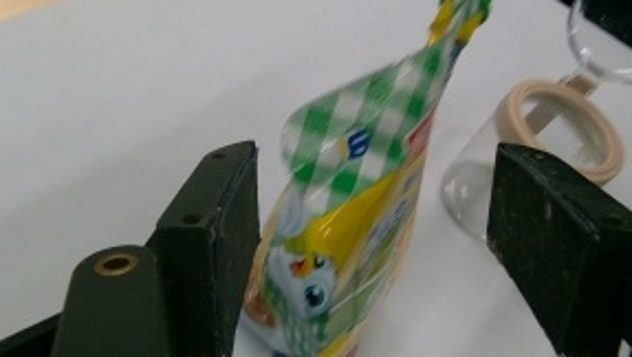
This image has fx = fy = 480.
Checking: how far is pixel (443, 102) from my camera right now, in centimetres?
41.2
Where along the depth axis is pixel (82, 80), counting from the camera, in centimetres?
33.3
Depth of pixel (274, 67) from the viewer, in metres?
0.385
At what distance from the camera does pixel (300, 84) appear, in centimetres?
38.2
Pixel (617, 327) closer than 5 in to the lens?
yes
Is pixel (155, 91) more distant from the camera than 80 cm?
no
